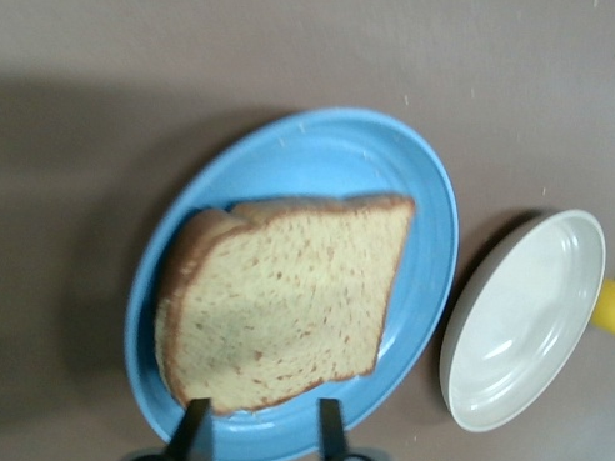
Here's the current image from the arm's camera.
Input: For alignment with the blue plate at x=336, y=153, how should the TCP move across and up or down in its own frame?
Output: Right: 1.2 inches, up: 3.9 inches
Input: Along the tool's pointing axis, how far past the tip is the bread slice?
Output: 2.6 inches
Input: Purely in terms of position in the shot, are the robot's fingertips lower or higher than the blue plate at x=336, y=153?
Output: Lower
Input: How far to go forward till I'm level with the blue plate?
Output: 3.4 inches
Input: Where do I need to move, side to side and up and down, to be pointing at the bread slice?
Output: Right: 0.0 inches, up: 1.4 inches
